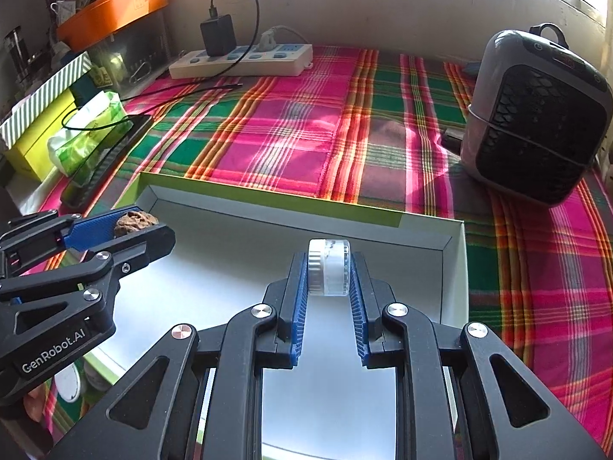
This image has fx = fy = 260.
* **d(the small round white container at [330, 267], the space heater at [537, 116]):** 16.9 cm
